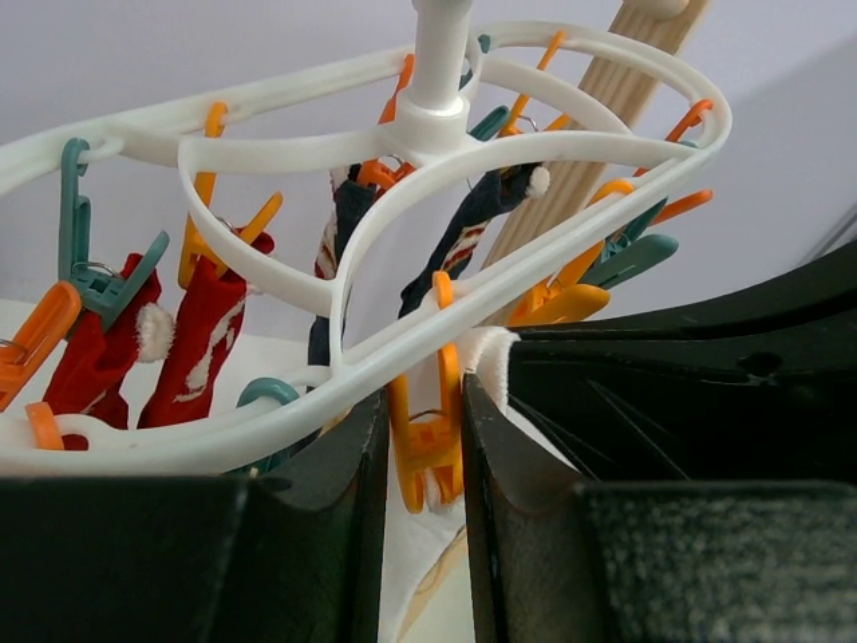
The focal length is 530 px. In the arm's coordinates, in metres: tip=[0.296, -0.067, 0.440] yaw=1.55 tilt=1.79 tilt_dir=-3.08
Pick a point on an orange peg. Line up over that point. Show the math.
Orange peg: pixel (431, 442)
Going straight down, the gripper lands at: (422, 388)
Error right in the image ≈ 0.004 m
Error up in the image ≈ -0.015 m
Image right, in the arm's axes = (cos(yaw), sin(yaw)) = (cos(1.55), sin(1.55)) = (0.021, 1.000)
Image up, in the arm's axes = (-sin(yaw), cos(yaw)) = (-1.000, 0.021)
Move = error right · image right + error up · image up = 0.004 · (0.021, 1.000) + (-0.015) · (-1.000, 0.021) = (0.015, 0.004) m
New position = tip + move = (0.296, -0.067) + (0.015, 0.004) = (0.311, -0.063) m
Distance to move = √(0.015² + 0.004²) = 0.016 m
Lined up already (within 0.02 m)? 0.016 < 0.02, so yes
